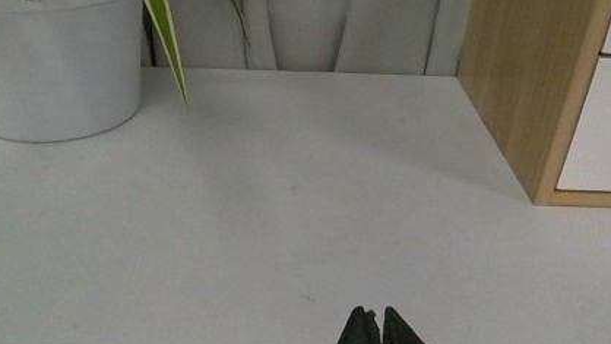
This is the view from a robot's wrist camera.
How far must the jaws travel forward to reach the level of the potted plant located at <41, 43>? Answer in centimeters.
about 35.5 cm
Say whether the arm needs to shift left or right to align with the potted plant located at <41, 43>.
left
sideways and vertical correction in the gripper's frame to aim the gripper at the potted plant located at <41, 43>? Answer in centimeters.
left by 20.7 cm, then down by 3.5 cm
